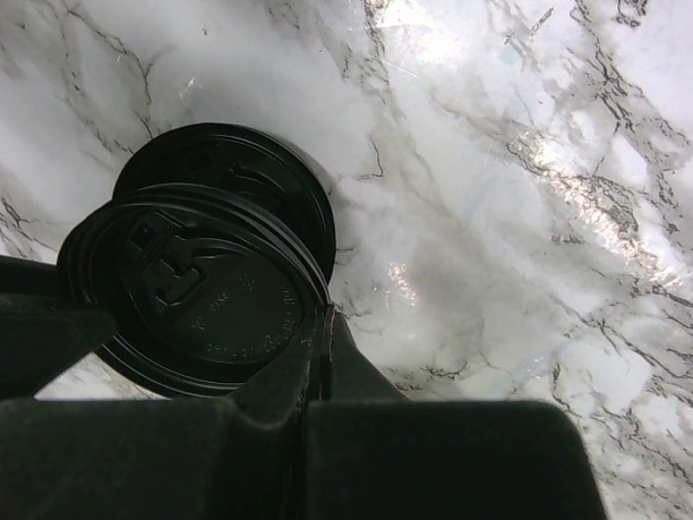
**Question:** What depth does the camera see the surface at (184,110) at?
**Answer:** Roughly 0.193 m

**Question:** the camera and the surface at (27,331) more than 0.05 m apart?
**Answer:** Yes

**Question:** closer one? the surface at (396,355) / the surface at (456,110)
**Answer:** The surface at (456,110)

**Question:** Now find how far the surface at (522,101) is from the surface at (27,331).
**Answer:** Roughly 0.181 m

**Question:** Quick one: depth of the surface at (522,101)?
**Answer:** Roughly 0.168 m

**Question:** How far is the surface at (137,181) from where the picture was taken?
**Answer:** Roughly 0.174 m

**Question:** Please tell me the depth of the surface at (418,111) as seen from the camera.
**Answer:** Roughly 0.176 m

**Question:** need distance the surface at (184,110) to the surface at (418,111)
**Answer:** Roughly 0.101 m

